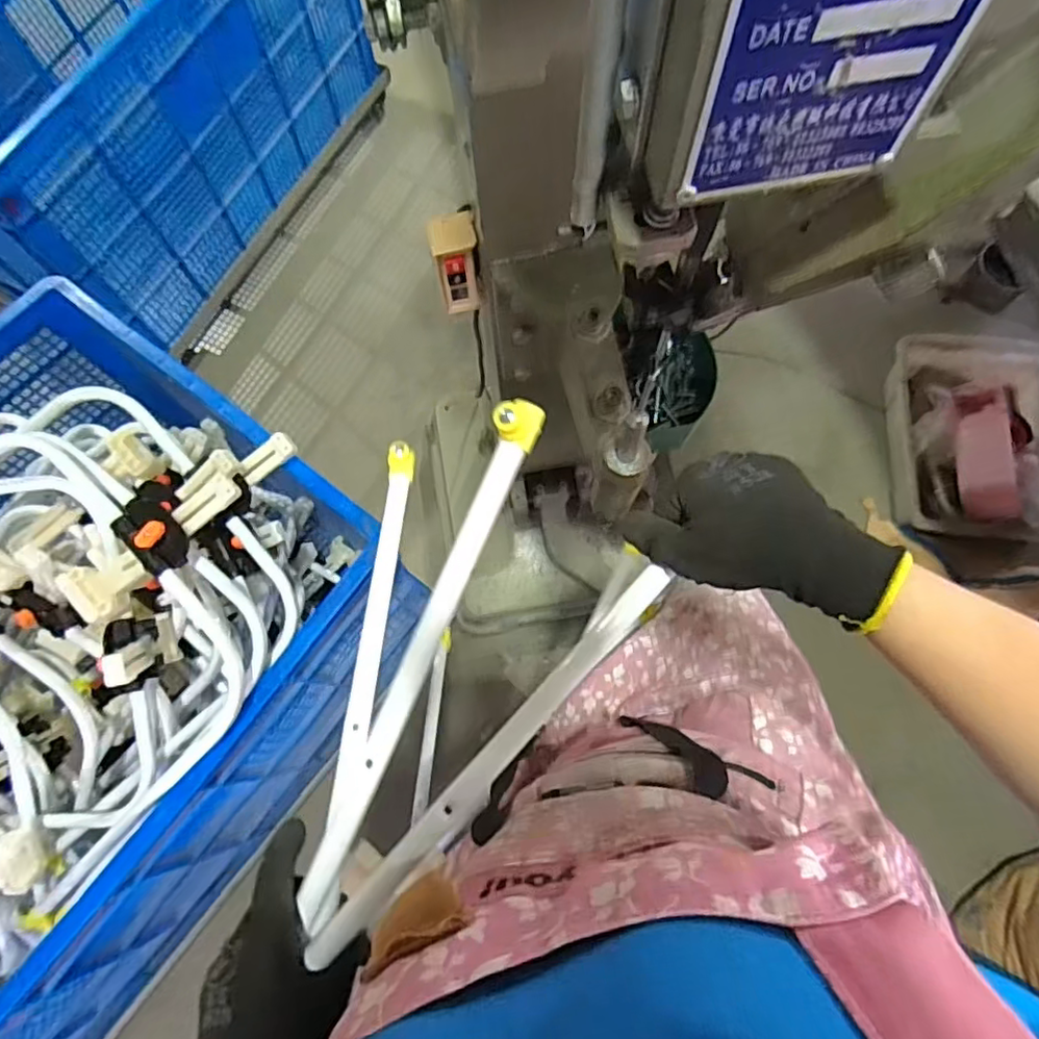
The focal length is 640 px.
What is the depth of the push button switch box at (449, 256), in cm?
70.0
